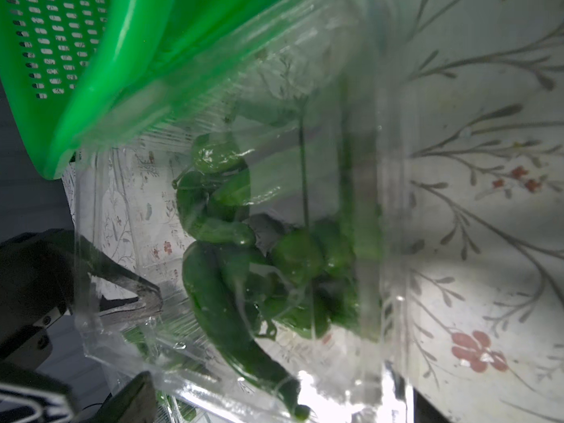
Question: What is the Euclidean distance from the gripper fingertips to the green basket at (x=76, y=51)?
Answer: Something like 29.0 cm.

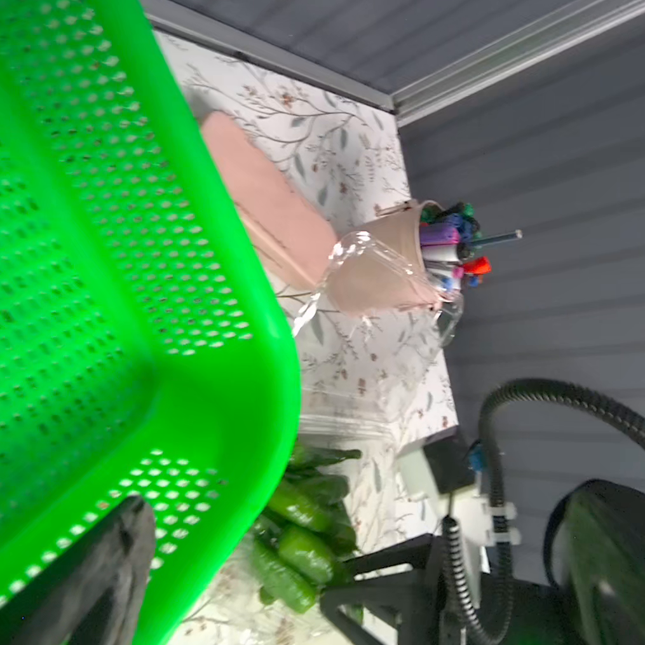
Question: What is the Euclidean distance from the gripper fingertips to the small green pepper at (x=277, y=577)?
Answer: Something like 28.6 cm.

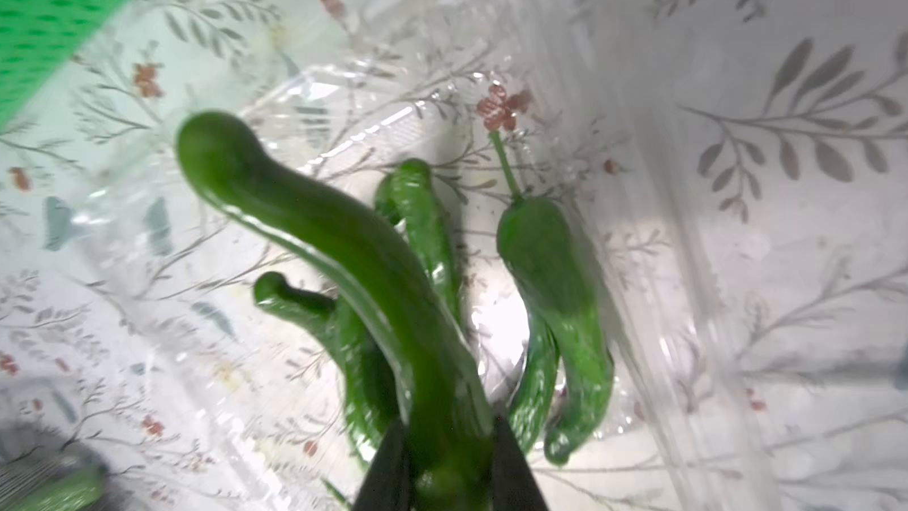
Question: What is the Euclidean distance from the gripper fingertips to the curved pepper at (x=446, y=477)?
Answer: Something like 1.8 cm.

